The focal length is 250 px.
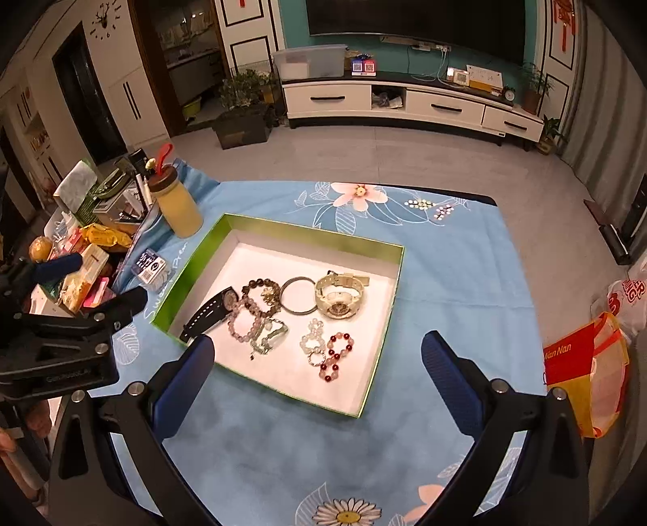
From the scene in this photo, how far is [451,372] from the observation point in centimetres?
8.1

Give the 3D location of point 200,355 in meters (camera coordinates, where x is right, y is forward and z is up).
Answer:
(-0.052, 0.095, -0.041)

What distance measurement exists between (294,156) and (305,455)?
4.968 feet

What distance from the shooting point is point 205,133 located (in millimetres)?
1946

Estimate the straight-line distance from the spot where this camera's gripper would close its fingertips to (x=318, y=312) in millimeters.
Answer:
207

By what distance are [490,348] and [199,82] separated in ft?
12.27

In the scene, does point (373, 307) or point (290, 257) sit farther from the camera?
point (290, 257)

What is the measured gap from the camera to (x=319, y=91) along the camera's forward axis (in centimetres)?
138.8

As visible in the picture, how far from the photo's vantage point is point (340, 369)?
28.4 cm

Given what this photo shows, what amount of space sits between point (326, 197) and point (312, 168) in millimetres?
967

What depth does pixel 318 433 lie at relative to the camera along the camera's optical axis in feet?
0.79

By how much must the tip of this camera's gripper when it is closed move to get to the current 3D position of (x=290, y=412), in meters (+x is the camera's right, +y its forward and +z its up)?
(-0.036, 0.129, -0.141)

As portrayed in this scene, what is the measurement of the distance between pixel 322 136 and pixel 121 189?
141.4 centimetres

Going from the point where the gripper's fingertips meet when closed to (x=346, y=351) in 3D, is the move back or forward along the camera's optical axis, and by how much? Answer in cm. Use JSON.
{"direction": "forward", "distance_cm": 16.3}

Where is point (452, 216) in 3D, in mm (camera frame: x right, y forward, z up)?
(252, 420, 90)

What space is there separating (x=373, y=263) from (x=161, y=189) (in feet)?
1.24

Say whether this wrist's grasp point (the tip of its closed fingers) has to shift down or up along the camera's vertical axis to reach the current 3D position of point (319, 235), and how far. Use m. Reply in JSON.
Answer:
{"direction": "up", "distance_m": 0.074}

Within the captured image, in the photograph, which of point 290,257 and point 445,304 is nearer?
point 445,304

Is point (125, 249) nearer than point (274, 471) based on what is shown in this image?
No

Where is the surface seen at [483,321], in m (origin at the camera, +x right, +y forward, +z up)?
(0.234, 0.294, -0.084)

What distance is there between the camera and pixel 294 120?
5.394 ft

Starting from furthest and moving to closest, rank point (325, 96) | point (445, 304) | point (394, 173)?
1. point (325, 96)
2. point (394, 173)
3. point (445, 304)

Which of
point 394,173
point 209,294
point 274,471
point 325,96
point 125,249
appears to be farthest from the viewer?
point 325,96

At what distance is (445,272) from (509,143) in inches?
83.86

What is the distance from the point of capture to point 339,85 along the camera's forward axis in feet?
4.40

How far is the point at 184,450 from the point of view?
0.22 meters

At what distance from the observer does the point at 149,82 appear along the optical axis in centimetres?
150.1
